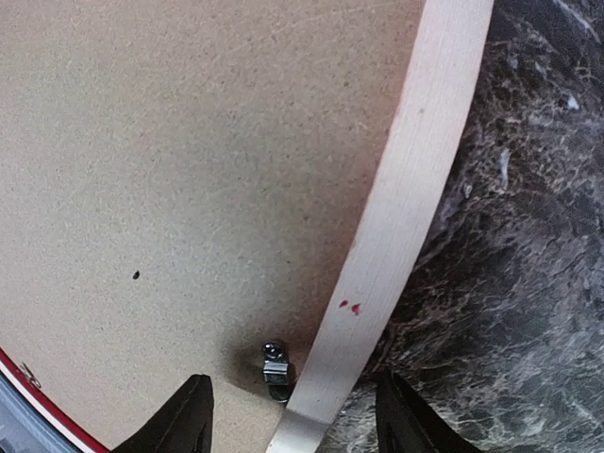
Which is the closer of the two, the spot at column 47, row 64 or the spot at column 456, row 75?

spot at column 456, row 75

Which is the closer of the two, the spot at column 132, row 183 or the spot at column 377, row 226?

spot at column 377, row 226

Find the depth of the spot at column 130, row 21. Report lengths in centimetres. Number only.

8.6

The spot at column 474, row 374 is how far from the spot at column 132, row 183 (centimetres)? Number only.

13.2

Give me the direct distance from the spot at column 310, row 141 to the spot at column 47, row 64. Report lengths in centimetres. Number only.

12.2

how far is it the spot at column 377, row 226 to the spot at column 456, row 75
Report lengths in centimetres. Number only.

4.3

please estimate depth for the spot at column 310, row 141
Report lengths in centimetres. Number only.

8.3

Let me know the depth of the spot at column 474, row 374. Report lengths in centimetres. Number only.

9.1

